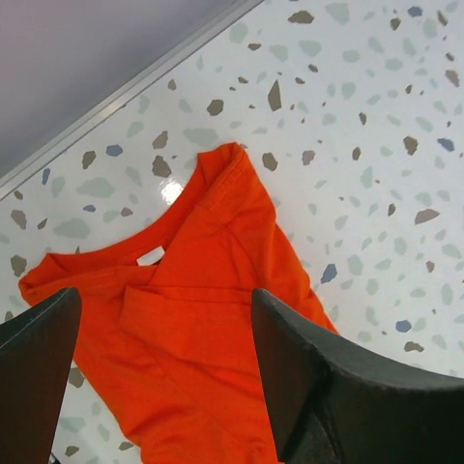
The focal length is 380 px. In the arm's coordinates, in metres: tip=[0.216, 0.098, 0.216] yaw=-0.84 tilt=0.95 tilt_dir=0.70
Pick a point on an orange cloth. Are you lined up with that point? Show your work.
Orange cloth: pixel (164, 348)
Spot straight below the gripper: (165, 285)
Gap right in the picture: about 0.000 m
Gap up in the picture: about -0.055 m
Picture right, in the arm's axes = (cos(yaw), sin(yaw)) = (cos(-0.84), sin(-0.84)) = (0.667, -0.745)
Picture up, in the arm's axes = (-sin(yaw), cos(yaw)) = (0.745, 0.667)
Move = gap right * picture right + gap up * picture up = 0.000 * (0.667, -0.745) + (-0.055) * (0.745, 0.667) = (-0.041, -0.037) m
New position = tip + move = (0.216, 0.098) + (-0.041, -0.037) = (0.175, 0.061) m
Distance to move = sqrt((-0.041)^2 + (-0.037)^2) = 0.055 m
Lined up (within 0.02 m)? 0.055 >= 0.02, so no
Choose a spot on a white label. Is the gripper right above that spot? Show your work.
White label: pixel (154, 255)
Spot straight below the gripper: (165, 285)
Gap right in the picture: about -0.011 m
Gap up in the picture: about 0.026 m
Picture right, in the arm's axes = (cos(yaw), sin(yaw)) = (cos(-0.84), sin(-0.84)) = (0.667, -0.745)
Picture up, in the arm's axes = (-sin(yaw), cos(yaw)) = (0.745, 0.667)
Move = gap right * picture right + gap up * picture up = -0.011 * (0.667, -0.745) + 0.026 * (0.745, 0.667) = (0.012, 0.026) m
New position = tip + move = (0.216, 0.098) + (0.012, 0.026) = (0.228, 0.124) m
Distance to move = sqrt(0.012^2 + 0.026^2) = 0.029 m
Lined up (within 0.02 m)? 0.029 >= 0.02, so no
